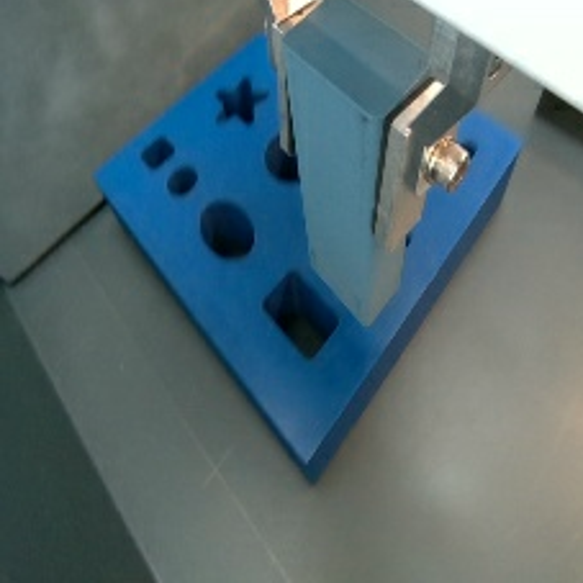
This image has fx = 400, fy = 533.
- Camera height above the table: 26.4 cm
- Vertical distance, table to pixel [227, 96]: 4.5 cm
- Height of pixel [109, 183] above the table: 5.0 cm
